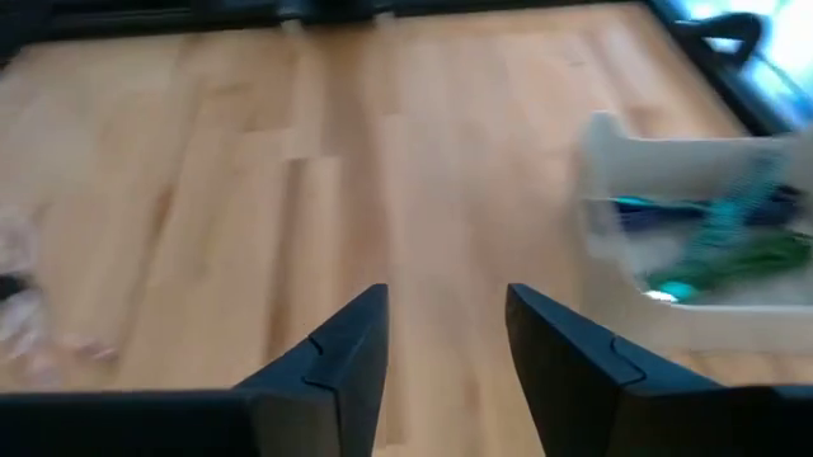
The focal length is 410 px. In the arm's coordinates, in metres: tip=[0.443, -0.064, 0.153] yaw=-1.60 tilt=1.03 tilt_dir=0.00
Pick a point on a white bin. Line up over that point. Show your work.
White bin: pixel (681, 169)
Spot straight below the gripper: (446, 434)
Gap right in the picture ≈ 0.180 m
Gap up in the picture ≈ 0.169 m
Picture right, in the arm's axes = (cos(yaw), sin(yaw)) = (cos(-1.60), sin(-1.60)) = (-0.029, -1.000)
Picture up, in the arm's axes = (-sin(yaw), cos(yaw)) = (1.000, -0.029)
Move = gap right × picture right + gap up × picture up = 0.180 × (-0.029, -1.000) + 0.169 × (1.000, -0.029) = (0.164, -0.185) m
Goal = tip + move = (0.443, -0.064) + (0.164, -0.185) = (0.607, -0.249) m
Distance to move = √(0.164² + (-0.185)²) = 0.247 m
Already lined up (within 0.02 m)? 0.247 ≥ 0.02, so no
